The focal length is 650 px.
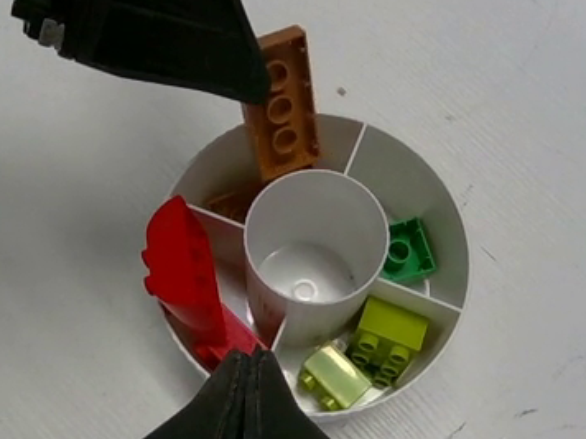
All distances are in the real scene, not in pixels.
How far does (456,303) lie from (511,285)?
110mm

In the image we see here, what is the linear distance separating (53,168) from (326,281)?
19.2cm

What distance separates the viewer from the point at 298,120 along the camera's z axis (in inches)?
11.40

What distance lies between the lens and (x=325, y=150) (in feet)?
1.109

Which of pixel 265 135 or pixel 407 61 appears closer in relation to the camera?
pixel 265 135

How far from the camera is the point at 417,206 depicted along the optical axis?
34.4 cm

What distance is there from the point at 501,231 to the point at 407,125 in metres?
0.092

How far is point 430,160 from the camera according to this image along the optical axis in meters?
0.426

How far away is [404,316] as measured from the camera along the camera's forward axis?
308mm

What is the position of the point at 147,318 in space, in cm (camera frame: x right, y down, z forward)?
(-8.7, 5.9, 37.9)

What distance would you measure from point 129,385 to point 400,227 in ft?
0.587

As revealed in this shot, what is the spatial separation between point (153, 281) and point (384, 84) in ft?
0.790

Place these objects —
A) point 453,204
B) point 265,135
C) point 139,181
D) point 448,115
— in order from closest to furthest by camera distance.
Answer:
point 265,135 → point 453,204 → point 139,181 → point 448,115

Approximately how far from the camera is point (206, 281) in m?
0.276

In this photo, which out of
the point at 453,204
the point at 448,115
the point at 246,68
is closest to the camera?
the point at 246,68

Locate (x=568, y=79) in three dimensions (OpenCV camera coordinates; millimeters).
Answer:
(187, -94, 453)

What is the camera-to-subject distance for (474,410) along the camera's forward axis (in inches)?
14.43

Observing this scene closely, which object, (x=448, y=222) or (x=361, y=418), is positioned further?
(x=361, y=418)

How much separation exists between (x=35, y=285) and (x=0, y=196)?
0.212ft

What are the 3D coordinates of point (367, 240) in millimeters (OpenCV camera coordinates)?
(35, 10, 302)

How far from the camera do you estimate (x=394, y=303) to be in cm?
30.8

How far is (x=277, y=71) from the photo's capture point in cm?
27.6

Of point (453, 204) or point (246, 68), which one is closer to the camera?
point (246, 68)
